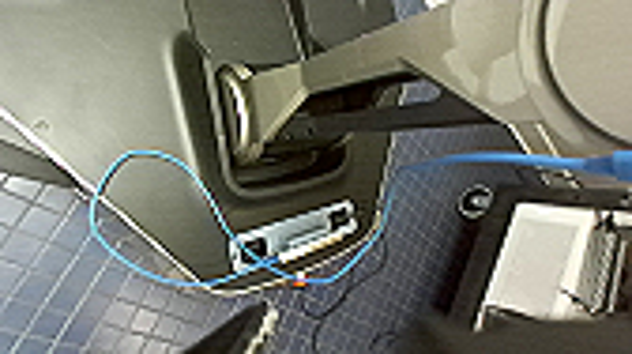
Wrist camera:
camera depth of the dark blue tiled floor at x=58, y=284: 24.5 in
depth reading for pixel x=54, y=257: 24.3 in
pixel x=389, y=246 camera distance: 45.2 in
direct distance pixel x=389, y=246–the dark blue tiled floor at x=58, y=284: 35.6 in
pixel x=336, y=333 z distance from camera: 40.5 in
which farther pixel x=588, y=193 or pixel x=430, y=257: pixel x=430, y=257
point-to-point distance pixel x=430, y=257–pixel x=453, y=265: 6.2 in
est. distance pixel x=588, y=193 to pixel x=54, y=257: 53.8 in
